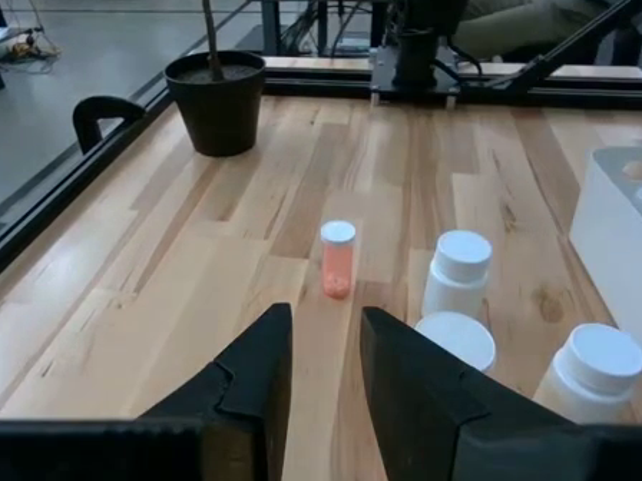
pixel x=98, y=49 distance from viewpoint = 377.5 centimeters
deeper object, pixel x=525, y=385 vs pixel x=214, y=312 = pixel x=214, y=312
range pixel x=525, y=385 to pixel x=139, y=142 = 52.5 centimeters
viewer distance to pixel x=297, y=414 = 29.8 centimeters
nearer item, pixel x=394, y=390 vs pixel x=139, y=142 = pixel x=394, y=390
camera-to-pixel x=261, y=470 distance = 6.7 centimeters
